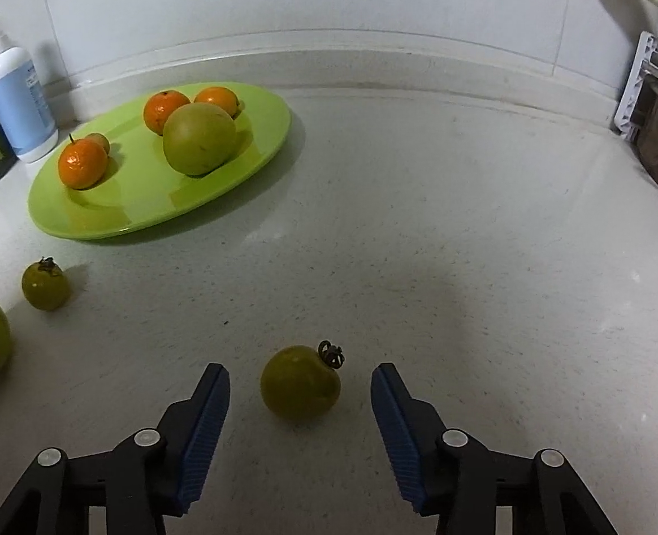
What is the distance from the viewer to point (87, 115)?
0.32 m

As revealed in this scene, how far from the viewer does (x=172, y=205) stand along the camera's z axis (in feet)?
0.59

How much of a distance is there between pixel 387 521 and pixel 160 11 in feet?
1.42

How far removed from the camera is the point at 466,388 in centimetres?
13.7

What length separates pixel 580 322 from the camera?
0.516ft

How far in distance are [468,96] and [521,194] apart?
18.0 cm

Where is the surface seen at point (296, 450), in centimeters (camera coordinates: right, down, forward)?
(-1.1, 6.9, 11.9)

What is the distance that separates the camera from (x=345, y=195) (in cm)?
21.5

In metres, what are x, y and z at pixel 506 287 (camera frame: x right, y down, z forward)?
(0.097, 0.010, 0.172)

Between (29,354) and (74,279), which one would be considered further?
(74,279)

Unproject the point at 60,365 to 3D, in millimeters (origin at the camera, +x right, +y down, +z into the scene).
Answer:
(-135, 49, 133)

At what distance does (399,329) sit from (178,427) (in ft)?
0.35

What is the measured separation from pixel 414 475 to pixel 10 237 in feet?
1.02

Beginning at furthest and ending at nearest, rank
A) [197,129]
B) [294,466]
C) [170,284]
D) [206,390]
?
1. [197,129]
2. [170,284]
3. [294,466]
4. [206,390]

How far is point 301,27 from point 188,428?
35.8 centimetres

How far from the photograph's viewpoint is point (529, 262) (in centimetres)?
18.4

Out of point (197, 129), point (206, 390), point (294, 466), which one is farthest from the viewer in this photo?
point (197, 129)

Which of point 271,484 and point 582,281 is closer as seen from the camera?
point 271,484

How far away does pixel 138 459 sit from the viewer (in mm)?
61

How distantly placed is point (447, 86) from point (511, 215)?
20.6 centimetres

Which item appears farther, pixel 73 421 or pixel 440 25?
pixel 440 25

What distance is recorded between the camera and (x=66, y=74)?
280 mm

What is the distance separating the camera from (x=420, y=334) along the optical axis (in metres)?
0.15
